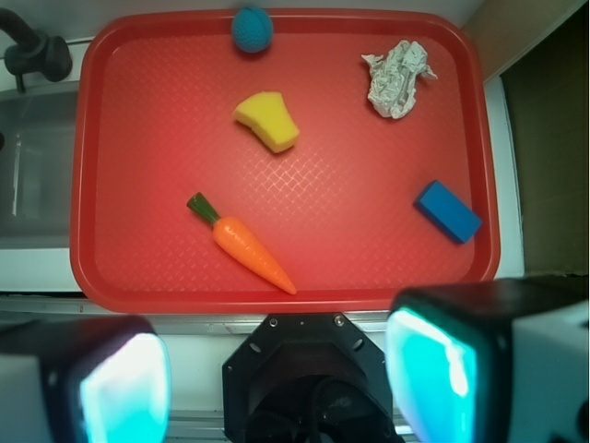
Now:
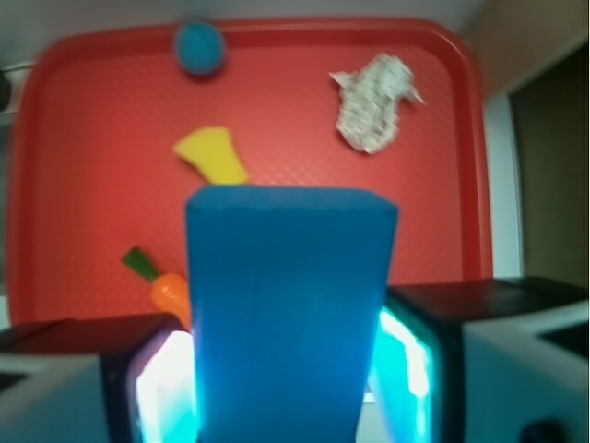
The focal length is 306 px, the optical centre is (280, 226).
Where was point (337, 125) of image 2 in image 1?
[369, 96]
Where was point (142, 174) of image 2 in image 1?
[201, 135]
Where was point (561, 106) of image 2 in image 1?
[545, 81]
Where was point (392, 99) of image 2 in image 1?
[414, 74]
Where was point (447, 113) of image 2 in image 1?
[454, 90]
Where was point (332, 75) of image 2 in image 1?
[362, 56]
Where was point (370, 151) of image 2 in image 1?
[395, 118]
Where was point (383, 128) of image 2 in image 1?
[406, 100]
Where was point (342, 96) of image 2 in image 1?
[372, 73]
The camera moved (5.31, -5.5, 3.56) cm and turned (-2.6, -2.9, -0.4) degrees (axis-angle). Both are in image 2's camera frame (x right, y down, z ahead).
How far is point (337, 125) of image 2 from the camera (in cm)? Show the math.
Same point in image 1: (369, 96)
Lens distortion: small
Corrected for the turn = (369, 96) rotated by (2.6, 2.9, 0.4) degrees = (389, 78)
Disparity in x = 389 - 337 = 52 px
Pixels from centre = 389 - 280 = 109 px
Depth = (focal length · move right - pixels from centre · move ahead) / disparity = (306 · 5.31 - 109 · 3.56) / 52 = (1624.86 - 388.04) / 52 = 1236.82 / 52 = 23.8 cm
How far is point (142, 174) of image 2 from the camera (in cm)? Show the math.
Same point in image 1: (201, 135)
Lens distortion: small
Corrected for the turn = (201, 135) rotated by (2.6, 2.9, 0.4) degrees = (217, 120)
Disparity in x = 217 - 142 = 75 px
Pixels from centre = 217 - 280 = -63 px
Depth = (focal length · move right - pixels from centre · move ahead) / disparity = (306 · 5.31 - (-63) · 3.56) / 75 = (1624.86 - (-224.28)) / 75 = 1849.14 / 75 = 24.7 cm
